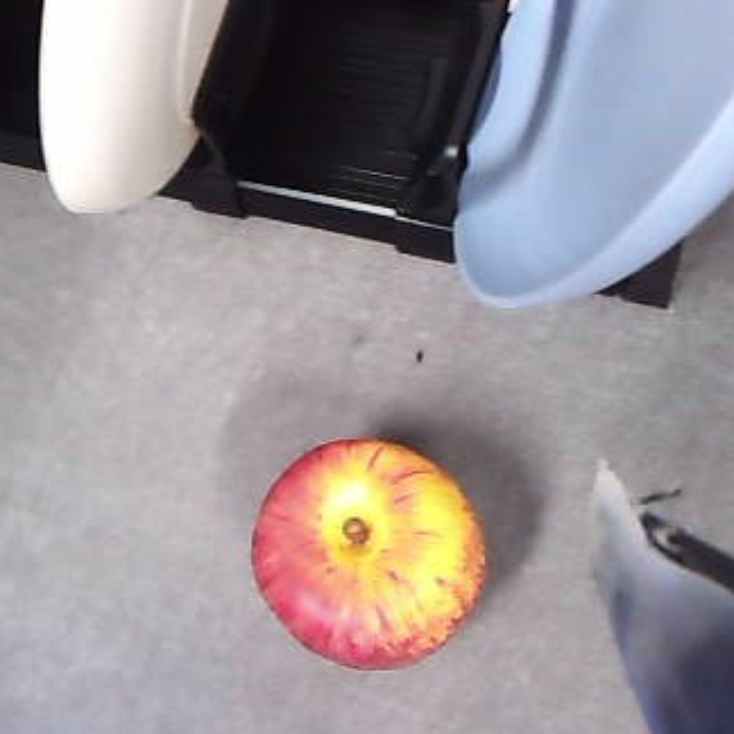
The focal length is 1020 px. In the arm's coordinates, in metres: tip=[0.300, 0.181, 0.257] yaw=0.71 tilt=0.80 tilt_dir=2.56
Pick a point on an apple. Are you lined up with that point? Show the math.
Apple: at (368, 551)
Spot straight below the gripper: (433, 657)
Gap right in the image: about -0.012 m
Gap up in the image: about 0.026 m
Image right, in the arm's axes = (cos(yaw), sin(yaw)) = (cos(0.71), sin(0.71)) = (0.758, 0.652)
Image up, in the arm's axes = (-sin(yaw), cos(yaw)) = (-0.652, 0.758)
Move = gap right * image right + gap up * image up = -0.012 * (0.758, 0.652) + 0.026 * (-0.652, 0.758) = (-0.026, 0.012) m
Target = tip + move = (0.300, 0.181) + (-0.026, 0.012) = (0.274, 0.193) m
Distance to move = sqrt((-0.026)^2 + 0.012^2) = 0.029 m
Lined up (within 0.02 m)? 0.029 >= 0.02, so no
